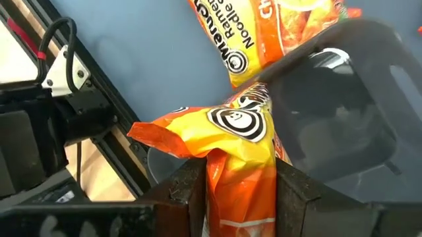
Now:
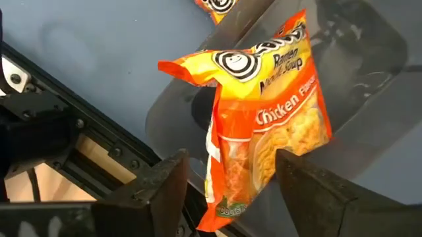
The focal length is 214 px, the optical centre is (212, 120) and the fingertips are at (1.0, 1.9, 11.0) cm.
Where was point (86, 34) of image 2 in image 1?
[132, 51]
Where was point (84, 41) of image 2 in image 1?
[130, 56]
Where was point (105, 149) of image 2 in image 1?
[128, 141]
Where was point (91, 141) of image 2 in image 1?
[120, 132]
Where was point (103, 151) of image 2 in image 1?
[127, 141]
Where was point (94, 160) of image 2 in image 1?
[121, 143]
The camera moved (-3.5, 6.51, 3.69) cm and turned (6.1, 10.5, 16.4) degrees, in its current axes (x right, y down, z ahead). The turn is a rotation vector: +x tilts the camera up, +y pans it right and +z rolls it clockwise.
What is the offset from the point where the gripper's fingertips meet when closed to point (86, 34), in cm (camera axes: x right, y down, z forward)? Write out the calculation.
Same point in image 1: (132, 51)
Lens distortion: small
With the camera's turn undone = (132, 51) rotated by (-6.1, -10.5, -16.4) degrees = (72, 102)
Parallax in y = 102 - 34 = 68 px
Pixels from centre = 102 - 120 = -18 px
Depth = (focal length * move down - pixels from centre * move ahead) / parallax = (214 * 6.51 - (-18) * 3.69) / 68 = (1393.14 - (-66.42)) / 68 = 1459.56 / 68 = 21.5 cm
Right of the camera: about -12.8 cm
Down from the camera: about -8.8 cm
Offset = (right, down, depth) - fingertips = (-12.8, -8.8, 21.5) - (1.0, 1.9, 11.0) = (-13.8, -10.7, 10.5) cm
Would the fingertips close on that exact spot? no
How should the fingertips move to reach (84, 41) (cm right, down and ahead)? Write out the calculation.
Same point in image 1: (130, 56)
Lens distortion: small
With the camera's turn undone = (130, 56) rotated by (-6.1, -10.5, -16.4) degrees = (71, 108)
Parallax in y = 108 - 41 = 67 px
Pixels from centre = 108 - 120 = -12 px
Depth = (focal length * move down - pixels from centre * move ahead) / parallax = (214 * 6.51 - (-12) * 3.69) / 67 = (1393.14 - (-44.28)) / 67 = 1437.42 / 67 = 21.5 cm
Right of the camera: about -13.0 cm
Down from the camera: about -8.0 cm
Offset = (right, down, depth) - fingertips = (-13.0, -8.0, 21.5) - (1.0, 1.9, 11.0) = (-14.0, -9.9, 10.5) cm
Would the fingertips close on that exact spot? no
